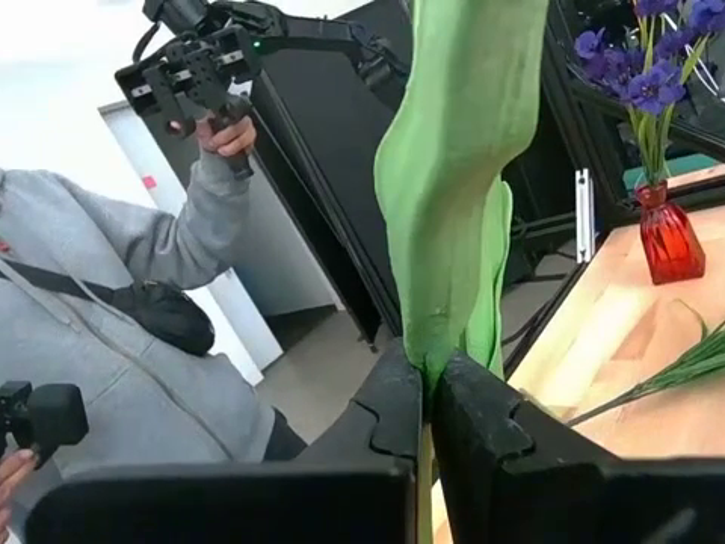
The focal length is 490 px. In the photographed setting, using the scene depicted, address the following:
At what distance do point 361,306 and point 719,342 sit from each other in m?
2.619

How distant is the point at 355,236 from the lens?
98.35 inches

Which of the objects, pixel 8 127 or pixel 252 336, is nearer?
pixel 8 127

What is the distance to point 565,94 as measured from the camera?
0.702m

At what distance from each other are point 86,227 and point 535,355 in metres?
0.617

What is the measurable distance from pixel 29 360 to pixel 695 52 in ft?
2.486

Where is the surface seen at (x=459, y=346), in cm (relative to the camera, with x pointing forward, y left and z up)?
(9.8, -2.0, -1.5)

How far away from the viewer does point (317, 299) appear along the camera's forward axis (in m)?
4.117

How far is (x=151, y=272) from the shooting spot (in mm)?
764

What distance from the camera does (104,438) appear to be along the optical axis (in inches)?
24.10

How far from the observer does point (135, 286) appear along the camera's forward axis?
2.304ft

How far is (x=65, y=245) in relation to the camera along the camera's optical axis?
2.166 feet

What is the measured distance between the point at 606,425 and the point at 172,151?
3.706 m

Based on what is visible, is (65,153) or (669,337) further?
(65,153)

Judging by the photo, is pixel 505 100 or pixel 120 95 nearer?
pixel 505 100

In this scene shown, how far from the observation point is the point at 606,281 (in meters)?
0.616

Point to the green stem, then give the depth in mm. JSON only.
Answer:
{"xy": [453, 227], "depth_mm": 86}

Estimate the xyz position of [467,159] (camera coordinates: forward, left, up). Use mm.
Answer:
(79, -17, 18)

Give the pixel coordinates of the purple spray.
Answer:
(654,62)
